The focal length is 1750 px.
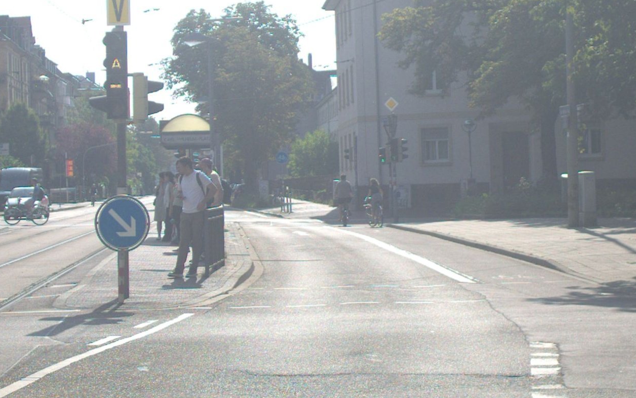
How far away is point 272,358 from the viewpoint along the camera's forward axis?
48.1 ft

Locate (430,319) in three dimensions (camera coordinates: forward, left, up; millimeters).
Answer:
(18232, -1165, -1246)

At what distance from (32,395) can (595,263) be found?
18337mm

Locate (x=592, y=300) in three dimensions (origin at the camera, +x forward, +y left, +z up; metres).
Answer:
(21.50, -3.36, -1.23)

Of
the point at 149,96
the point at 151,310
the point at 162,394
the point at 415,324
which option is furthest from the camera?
the point at 149,96

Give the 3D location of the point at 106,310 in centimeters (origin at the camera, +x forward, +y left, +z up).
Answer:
(2007, 243, -128)

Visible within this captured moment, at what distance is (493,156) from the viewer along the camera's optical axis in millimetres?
75480

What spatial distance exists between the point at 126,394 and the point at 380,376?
2172 millimetres

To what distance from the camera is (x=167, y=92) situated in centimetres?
2171

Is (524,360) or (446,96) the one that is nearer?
(524,360)

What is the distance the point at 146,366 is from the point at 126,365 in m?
0.17

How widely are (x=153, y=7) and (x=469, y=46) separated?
155ft

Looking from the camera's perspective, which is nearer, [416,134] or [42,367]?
[42,367]

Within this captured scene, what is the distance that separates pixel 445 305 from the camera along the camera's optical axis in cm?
2102

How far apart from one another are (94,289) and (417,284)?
511 centimetres

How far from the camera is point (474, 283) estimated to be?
25.6 meters

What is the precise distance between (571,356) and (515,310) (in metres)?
5.07

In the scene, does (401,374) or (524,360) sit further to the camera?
(524,360)

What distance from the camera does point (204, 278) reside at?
25340 millimetres

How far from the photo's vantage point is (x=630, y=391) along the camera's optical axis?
12.4 metres

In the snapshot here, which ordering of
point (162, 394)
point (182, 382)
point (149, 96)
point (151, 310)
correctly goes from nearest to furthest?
point (162, 394) → point (182, 382) → point (151, 310) → point (149, 96)

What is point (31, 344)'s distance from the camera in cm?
1602

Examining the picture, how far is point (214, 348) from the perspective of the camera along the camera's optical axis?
15.5m
